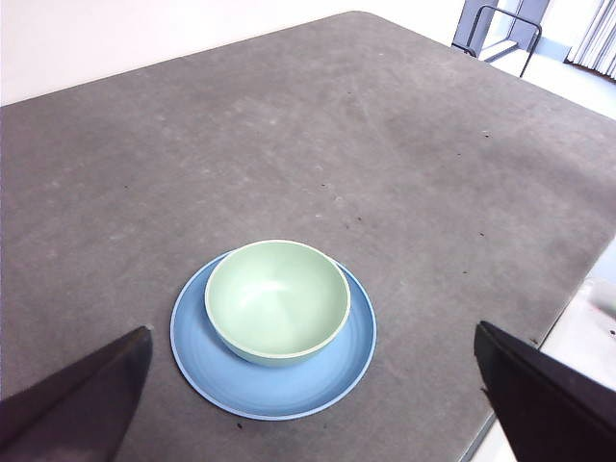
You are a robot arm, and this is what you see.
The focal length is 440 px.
1. Judging from the image, how far is the surface at 64,160 from the surface at 83,277?
A: 12.8 centimetres B: 21.8 centimetres
B
2. Given the surface at 256,257 and the surface at 75,143, return the one farther from the camera.
A: the surface at 256,257 B: the surface at 75,143
B
3. Report the point-to-point distance between the surface at 523,412 and the surface at 17,253.
A: 54.0 centimetres B: 97.8 centimetres
A
